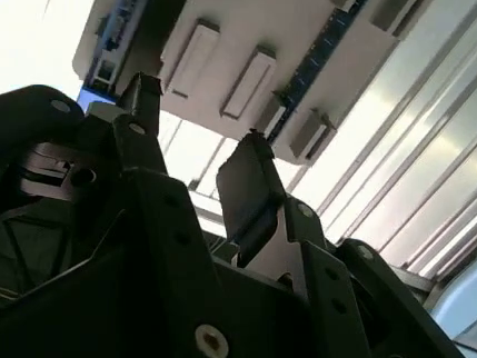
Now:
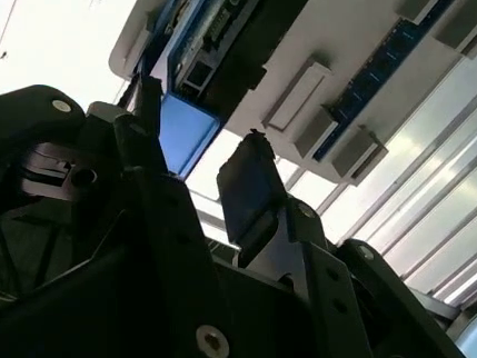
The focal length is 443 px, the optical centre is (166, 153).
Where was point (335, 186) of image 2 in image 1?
[297, 168]
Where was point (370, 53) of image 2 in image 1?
[312, 41]
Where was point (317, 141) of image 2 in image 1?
[268, 126]
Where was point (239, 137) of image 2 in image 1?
[201, 126]
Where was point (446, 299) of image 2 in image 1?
[420, 272]
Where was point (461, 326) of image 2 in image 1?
[436, 296]
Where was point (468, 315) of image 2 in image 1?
[442, 285]
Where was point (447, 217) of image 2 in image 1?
[410, 192]
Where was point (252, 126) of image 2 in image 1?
[211, 115]
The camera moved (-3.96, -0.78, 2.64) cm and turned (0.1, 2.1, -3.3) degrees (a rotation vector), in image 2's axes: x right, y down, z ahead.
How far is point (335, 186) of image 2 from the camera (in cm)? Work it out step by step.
Match in image 1: (297, 168)
Lens distortion: small
With the camera's turn undone = (297, 168) rotated by (-0.1, -2.1, 3.3) degrees = (278, 176)
Disparity in x = 278 − 335 = -57 px
Pixels from centre = 278 − 166 = 112 px
Depth = (focal length × move right − pixels from centre × move ahead) ÷ disparity = (443 × (-3.96) − 112 × 2.64) ÷ (-57) = (-1754.28 − 295.68) ÷ (-57) = -2049.96 ÷ (-57) = 36.0 cm
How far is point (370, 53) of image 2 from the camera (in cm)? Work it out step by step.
Match in image 1: (312, 41)
Lens distortion: small
With the camera's turn undone = (312, 41) rotated by (-0.1, -2.1, 3.3) degrees = (300, 51)
Disparity in x = 300 − 370 = -70 px
Pixels from centre = 300 − 166 = 134 px
Depth = (focal length × move right − pixels from centre × move ahead) ÷ disparity = (443 × (-3.96) − 134 × 2.64) ÷ (-70) = (-1754.28 − 353.76) ÷ (-70) = -2108.04 ÷ (-70) = 30.1 cm
